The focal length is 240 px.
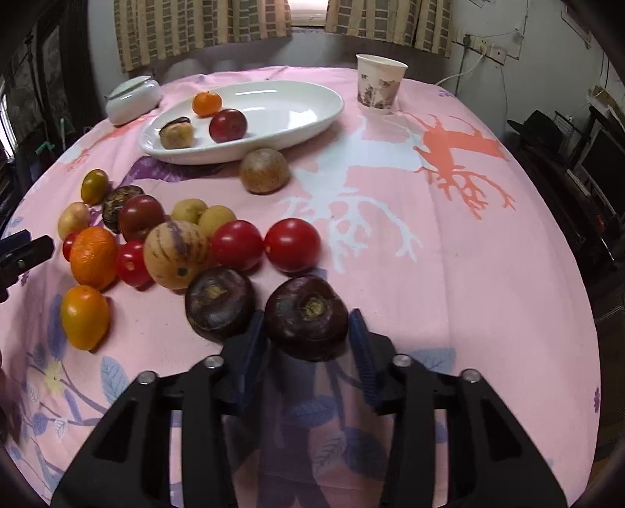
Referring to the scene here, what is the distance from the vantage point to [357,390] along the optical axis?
104 millimetres

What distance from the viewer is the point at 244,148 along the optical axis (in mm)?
178

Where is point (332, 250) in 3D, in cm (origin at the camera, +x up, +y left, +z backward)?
(0.3, -1.5, -15.2)

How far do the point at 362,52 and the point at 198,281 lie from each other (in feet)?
3.491

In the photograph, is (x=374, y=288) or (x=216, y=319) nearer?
(x=216, y=319)

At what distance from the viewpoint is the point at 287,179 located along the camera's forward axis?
19.7 centimetres

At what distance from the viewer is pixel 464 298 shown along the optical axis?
0.417 ft

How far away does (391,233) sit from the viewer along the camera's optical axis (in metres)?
0.158

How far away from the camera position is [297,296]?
0.113 m

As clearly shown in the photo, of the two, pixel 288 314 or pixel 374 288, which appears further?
pixel 374 288

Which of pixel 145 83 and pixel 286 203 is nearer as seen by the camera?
pixel 286 203

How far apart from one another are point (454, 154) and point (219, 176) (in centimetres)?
25.0

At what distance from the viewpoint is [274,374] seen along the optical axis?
109 mm

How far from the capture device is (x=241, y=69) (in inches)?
32.23

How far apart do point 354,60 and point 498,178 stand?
0.908 m

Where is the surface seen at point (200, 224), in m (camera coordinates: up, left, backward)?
(0.020, 0.070, -0.143)

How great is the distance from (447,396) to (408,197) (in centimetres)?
15.3

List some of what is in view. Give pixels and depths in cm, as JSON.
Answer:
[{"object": "white oval plate", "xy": [293, 106], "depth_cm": 29.2}, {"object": "paper cup", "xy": [379, 84], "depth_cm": 25.0}, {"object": "dark purple fruit", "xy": [309, 305], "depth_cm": 11.1}]
